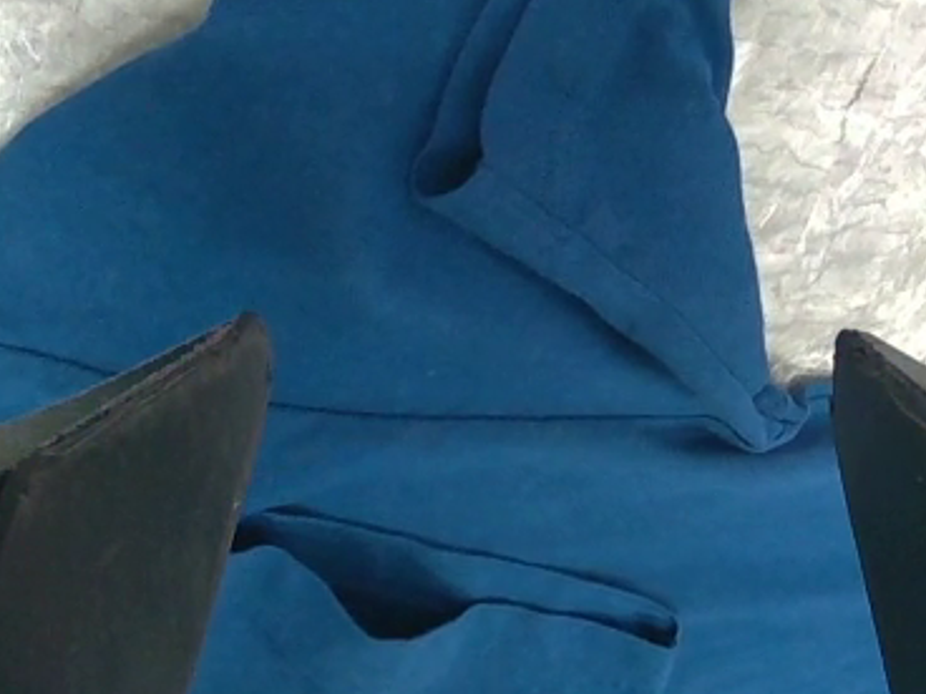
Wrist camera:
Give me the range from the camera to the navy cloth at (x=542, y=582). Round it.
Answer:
28cm from the camera.
